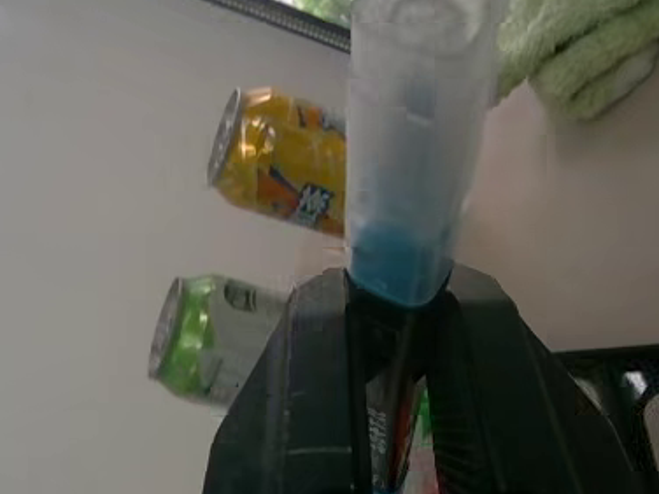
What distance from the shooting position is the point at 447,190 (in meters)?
0.074

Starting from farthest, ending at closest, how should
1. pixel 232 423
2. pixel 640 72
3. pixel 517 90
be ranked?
pixel 517 90
pixel 640 72
pixel 232 423

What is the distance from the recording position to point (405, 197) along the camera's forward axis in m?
0.074

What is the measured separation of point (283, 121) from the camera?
309mm

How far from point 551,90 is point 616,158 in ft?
0.122

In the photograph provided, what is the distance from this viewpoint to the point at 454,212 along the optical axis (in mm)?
76

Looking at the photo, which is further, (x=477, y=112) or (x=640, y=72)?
(x=640, y=72)

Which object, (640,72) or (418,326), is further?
(640,72)

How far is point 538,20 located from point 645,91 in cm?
4.5

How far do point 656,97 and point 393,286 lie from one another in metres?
0.163

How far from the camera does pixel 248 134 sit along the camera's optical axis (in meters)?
0.311

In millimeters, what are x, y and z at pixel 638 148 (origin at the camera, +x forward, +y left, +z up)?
(208, -93, 30)

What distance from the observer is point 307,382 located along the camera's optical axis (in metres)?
0.070

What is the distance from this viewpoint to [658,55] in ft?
0.693

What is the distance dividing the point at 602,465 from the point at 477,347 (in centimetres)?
1.6

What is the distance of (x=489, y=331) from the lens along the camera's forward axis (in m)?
0.075

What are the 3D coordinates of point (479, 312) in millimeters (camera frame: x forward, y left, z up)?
(77, -17, -7)

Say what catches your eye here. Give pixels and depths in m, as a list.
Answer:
- pen (409, 134): 0.070 m
